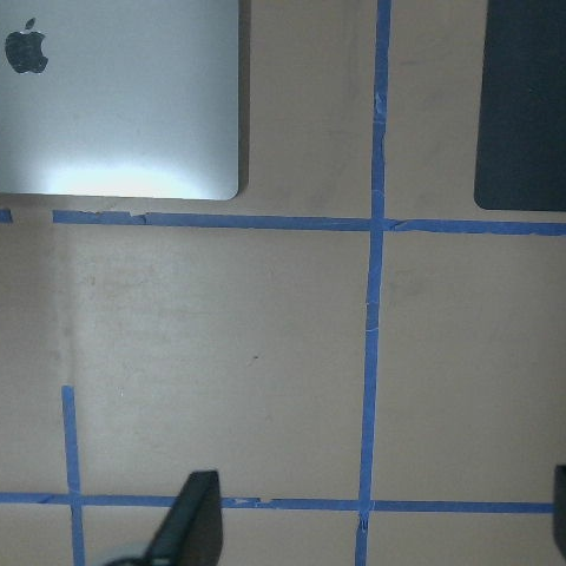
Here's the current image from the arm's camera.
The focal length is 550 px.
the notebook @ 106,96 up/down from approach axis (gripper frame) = 166mm up.
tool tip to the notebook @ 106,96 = 358mm.
